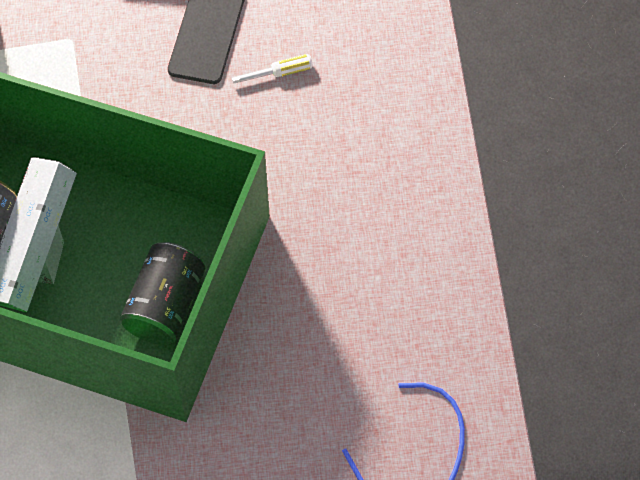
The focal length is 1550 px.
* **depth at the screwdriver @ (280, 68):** 2.1 metres
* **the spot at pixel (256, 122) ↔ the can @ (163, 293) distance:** 0.3 metres
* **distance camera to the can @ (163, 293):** 1.9 metres
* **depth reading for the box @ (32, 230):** 1.9 metres
